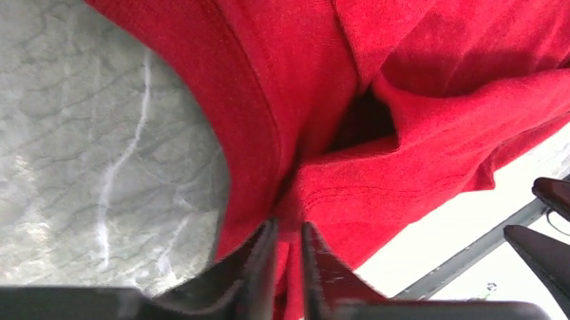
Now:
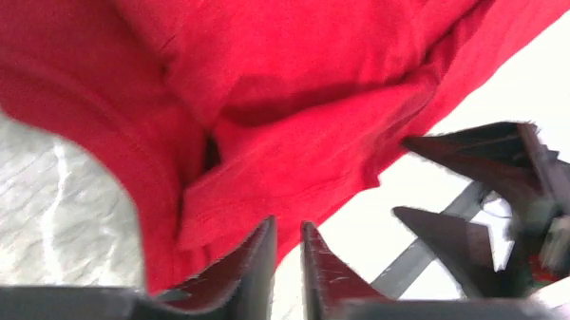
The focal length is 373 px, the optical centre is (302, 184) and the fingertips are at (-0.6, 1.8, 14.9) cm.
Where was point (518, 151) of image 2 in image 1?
out of view
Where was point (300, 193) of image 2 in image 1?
[426, 187]
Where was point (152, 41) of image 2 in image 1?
out of view
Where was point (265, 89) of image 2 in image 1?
[441, 38]
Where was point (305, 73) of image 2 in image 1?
[489, 26]
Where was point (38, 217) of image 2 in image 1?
[97, 173]
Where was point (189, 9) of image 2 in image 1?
out of view
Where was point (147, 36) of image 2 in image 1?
out of view
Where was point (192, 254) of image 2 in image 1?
[284, 241]
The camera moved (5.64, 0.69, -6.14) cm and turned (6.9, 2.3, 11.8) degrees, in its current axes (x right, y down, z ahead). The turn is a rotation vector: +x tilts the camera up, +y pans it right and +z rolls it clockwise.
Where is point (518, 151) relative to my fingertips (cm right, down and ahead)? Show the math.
In image 1: out of view, so can't triangulate
Depth by eye ≈ 23.3 cm
Right of the camera = (x - centre x) × depth / focal length = (518 - 302) × 23.3 / 373 = 13.5 cm
Down from the camera = (y - centre y) × depth / focal length = (151 - 184) × 23.3 / 373 = -2.1 cm
Offset = (right, down, depth) - fingertips = (13.5, -2.1, 23.3) - (-0.6, 1.8, 14.9) = (14.1, -3.9, 8.4) cm
If I closed now, would that point be between the fingertips? no
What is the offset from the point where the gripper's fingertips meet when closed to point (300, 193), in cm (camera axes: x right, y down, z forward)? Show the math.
In image 1: (426, 187)
Lens distortion: small
Corrected for the turn = (426, 187) rotated by (-6.9, -2.3, -11.8) degrees = (413, 208)
Disparity in x = 413 - 300 = 113 px
Pixels from centre = 413 - 302 = 111 px
Depth = (focal length × move right - pixels from centre × move ahead) / disparity = (373 × 5.64 - 111 × (-6.14)) / 113 = (2103.72 - (-681.54)) / 113 = 2785.26 / 113 = 24.6 cm
Right of the camera = (x - centre x) × depth / focal length = (300 - 302) × 24.6 / 373 = -0.1 cm
Down from the camera = (y - centre y) × depth / focal length = (193 - 184) × 24.6 / 373 = 0.6 cm
Offset = (right, down, depth) - fingertips = (-0.1, 0.6, 24.6) - (-0.6, 1.8, 14.9) = (0.5, -1.2, 9.7) cm
If I closed now, would that point be between the fingertips? no
